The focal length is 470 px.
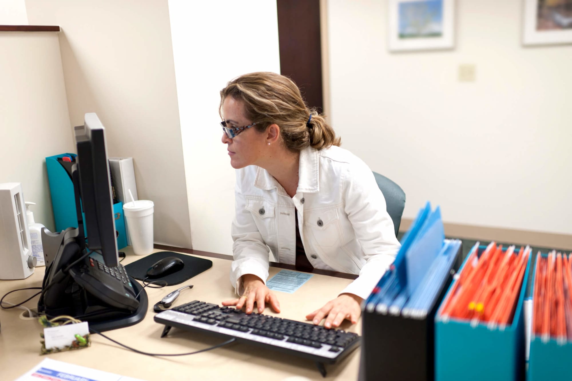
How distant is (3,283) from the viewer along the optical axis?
150 centimetres

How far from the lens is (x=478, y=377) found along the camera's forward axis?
58 cm

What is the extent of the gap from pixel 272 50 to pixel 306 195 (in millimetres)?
1142

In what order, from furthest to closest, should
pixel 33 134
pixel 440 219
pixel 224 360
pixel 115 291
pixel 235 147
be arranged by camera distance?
pixel 33 134 → pixel 235 147 → pixel 115 291 → pixel 224 360 → pixel 440 219

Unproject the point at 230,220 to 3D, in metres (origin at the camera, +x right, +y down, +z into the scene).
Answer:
(-0.26, 0.14, 2.18)

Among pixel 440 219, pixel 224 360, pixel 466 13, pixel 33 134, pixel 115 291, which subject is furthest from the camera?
pixel 466 13

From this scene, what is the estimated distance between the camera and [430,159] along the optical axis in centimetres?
350

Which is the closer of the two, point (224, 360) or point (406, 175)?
point (224, 360)

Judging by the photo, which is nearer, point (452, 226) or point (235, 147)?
point (235, 147)

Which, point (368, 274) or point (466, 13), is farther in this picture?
point (466, 13)

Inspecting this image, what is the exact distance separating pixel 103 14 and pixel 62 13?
0.20 meters

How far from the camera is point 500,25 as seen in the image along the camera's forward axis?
122 inches

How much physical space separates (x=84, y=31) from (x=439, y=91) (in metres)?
2.40

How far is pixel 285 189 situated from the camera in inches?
64.2

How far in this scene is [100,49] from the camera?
1858mm

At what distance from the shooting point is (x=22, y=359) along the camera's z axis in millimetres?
1045

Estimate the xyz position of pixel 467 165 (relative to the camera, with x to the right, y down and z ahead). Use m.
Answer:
(1.31, -0.18, 3.40)

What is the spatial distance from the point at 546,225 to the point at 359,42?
73.1 inches

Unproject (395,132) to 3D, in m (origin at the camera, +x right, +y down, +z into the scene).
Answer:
(0.83, -0.44, 3.57)

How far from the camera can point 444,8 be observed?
320cm

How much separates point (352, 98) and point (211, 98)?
1922 mm

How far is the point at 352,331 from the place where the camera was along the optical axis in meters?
1.08

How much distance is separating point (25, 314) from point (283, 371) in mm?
766
